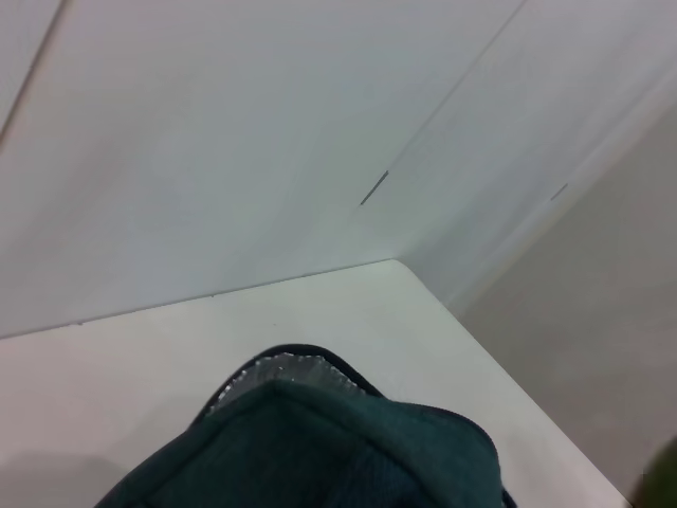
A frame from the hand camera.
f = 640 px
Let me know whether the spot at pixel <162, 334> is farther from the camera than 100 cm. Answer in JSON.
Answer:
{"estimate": false}
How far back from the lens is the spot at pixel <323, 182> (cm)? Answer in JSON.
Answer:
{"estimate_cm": 53.8}
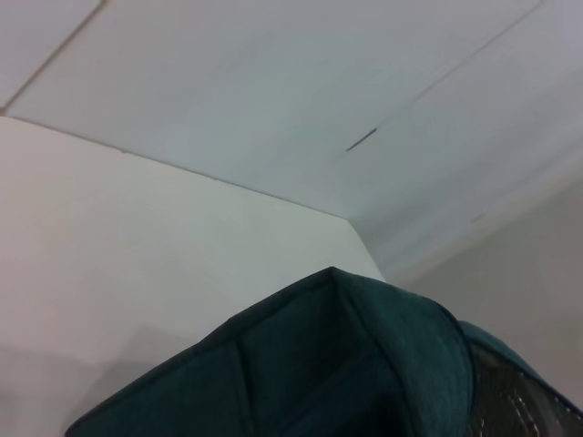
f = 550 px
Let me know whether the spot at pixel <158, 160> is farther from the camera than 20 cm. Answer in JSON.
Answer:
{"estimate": true}
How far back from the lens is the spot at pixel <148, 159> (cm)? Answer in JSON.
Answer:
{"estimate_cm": 48.9}
